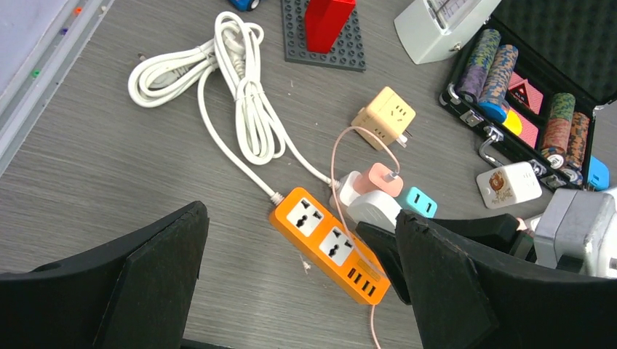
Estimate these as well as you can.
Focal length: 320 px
Q: Please provide the x, y, z coordinates, in centimetres, of the white plug adapter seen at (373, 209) in a frame centered at the closed fingertips of the gripper and aligned with the camera (x right, y down, z forward).
A: 5.7, 0.9, 11.1
Q: If the camera's axes are x right, y down, z forward, what are the coordinates of the pink plug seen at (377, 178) relative to the camera, in centimetres?
A: 7.8, 0.4, 35.5
Q: How would the fingertips need to move, in centimetres along the camera axes x right, y down, z forward, to reach the orange power strip? Give x, y, z.
A: 0.2, 3.8, 20.7
